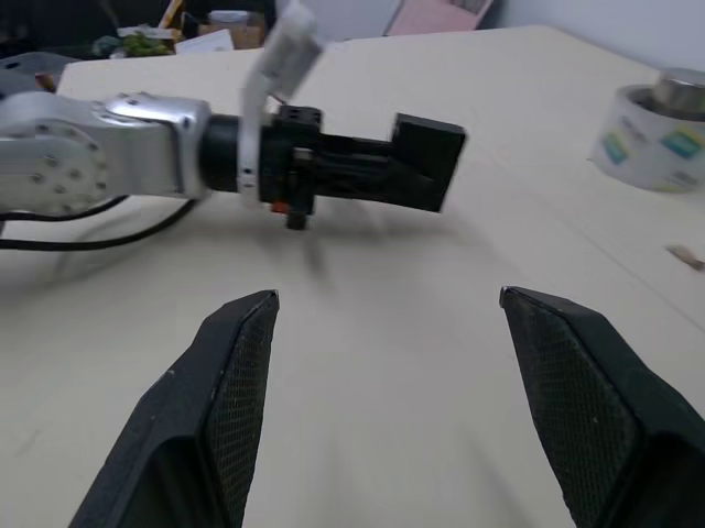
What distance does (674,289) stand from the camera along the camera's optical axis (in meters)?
0.273

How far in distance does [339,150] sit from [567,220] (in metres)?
0.186

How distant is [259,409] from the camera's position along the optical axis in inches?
3.28

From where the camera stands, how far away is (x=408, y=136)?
0.250 m

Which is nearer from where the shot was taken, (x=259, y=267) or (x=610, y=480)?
(x=610, y=480)

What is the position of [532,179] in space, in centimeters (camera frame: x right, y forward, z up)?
(15.7, 36.7, 7.2)

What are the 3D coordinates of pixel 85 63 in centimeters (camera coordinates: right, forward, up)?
(-32.9, 54.0, 25.3)

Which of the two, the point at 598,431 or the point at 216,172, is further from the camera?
the point at 216,172

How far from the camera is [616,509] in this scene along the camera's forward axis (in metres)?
0.062

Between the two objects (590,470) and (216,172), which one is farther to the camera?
(216,172)

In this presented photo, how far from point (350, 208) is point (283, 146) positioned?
83mm

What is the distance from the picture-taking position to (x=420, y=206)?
10.76 inches

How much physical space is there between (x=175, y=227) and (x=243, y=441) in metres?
0.242

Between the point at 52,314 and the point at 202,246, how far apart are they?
0.089 metres

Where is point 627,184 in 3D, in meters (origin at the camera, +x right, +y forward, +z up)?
(0.241, 0.371, 0.069)

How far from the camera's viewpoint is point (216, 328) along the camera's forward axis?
77 millimetres

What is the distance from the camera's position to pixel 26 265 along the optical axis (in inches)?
10.18

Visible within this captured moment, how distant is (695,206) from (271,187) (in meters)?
0.341

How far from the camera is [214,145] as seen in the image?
0.253 metres

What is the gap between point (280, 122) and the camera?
0.245 metres

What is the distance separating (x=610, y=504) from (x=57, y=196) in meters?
0.268
